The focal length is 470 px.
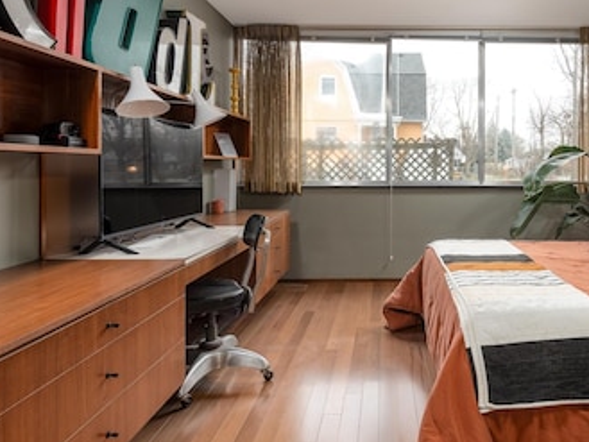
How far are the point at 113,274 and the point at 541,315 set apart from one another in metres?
1.57

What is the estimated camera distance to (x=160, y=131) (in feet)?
9.39

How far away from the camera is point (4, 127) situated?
197 centimetres

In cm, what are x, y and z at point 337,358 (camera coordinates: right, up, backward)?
(28, -79, -285)

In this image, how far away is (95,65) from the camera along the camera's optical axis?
2067 millimetres

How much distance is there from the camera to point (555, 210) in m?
4.13

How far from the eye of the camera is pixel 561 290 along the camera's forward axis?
1.76 m

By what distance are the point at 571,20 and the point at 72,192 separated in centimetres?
398

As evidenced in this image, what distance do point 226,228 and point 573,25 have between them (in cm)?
353

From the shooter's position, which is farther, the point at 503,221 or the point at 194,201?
the point at 503,221

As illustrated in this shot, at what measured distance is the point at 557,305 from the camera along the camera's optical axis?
5.28 feet

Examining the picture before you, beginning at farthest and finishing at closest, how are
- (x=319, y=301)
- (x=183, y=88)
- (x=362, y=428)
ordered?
(x=319, y=301), (x=183, y=88), (x=362, y=428)

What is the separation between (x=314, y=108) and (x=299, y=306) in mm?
1868

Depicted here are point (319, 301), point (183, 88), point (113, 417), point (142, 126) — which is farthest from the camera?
point (319, 301)

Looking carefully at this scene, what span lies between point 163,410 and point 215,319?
47 cm

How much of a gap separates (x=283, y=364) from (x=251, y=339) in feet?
1.56

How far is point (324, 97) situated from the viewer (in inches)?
176

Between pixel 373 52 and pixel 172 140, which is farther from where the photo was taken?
pixel 373 52

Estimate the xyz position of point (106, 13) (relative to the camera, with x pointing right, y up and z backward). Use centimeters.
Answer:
(-83, 96, -227)

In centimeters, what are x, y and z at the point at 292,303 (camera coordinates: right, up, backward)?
(3, -65, -401)

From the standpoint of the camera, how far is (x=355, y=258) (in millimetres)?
4523

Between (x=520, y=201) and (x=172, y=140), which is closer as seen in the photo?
(x=172, y=140)

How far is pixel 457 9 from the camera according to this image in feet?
11.6
